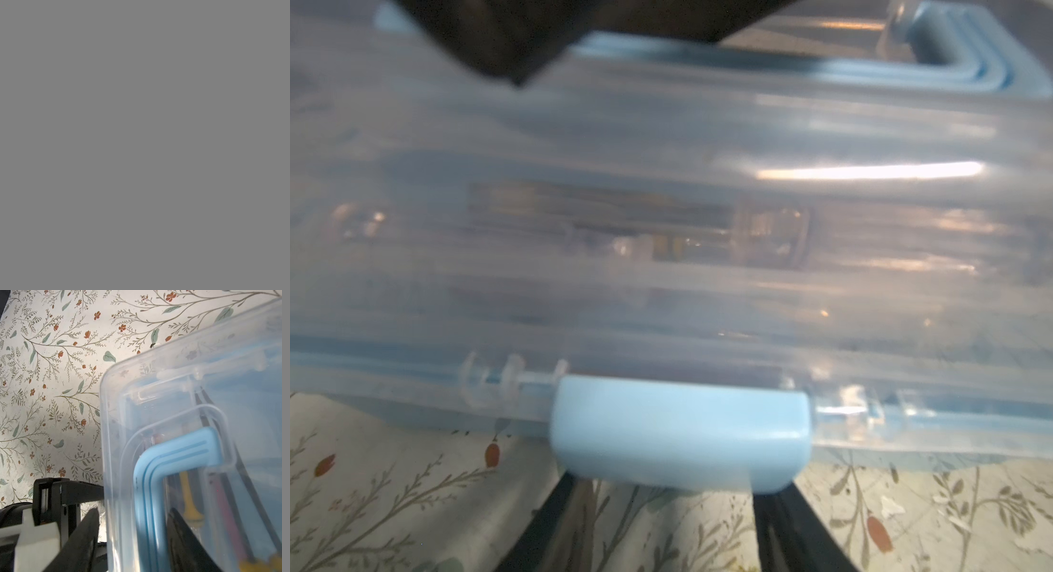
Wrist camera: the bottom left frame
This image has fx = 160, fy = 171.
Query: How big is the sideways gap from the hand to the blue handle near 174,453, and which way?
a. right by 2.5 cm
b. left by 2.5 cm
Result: a
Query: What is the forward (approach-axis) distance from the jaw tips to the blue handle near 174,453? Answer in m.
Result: 0.014 m
